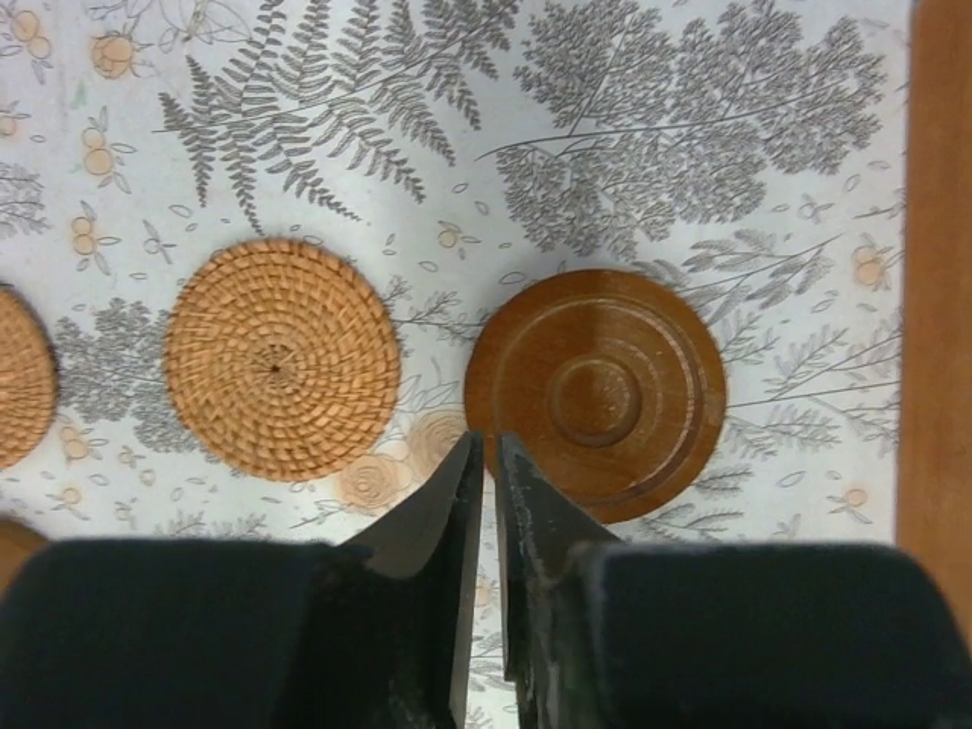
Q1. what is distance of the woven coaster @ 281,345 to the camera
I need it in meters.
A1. 0.258

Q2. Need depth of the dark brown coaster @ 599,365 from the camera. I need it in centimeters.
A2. 24.9

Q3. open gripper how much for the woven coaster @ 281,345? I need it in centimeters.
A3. 10.5

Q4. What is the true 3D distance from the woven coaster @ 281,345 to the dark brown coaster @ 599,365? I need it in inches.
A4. 5.4

